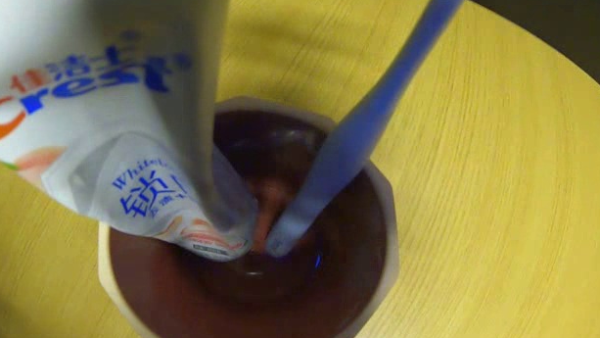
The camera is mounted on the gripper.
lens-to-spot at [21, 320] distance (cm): 16
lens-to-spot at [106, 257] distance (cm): 6
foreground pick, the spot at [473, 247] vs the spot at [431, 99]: spot at [473, 247]
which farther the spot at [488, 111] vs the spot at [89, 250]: spot at [488, 111]
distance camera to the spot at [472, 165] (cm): 22
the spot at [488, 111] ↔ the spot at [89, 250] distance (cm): 35
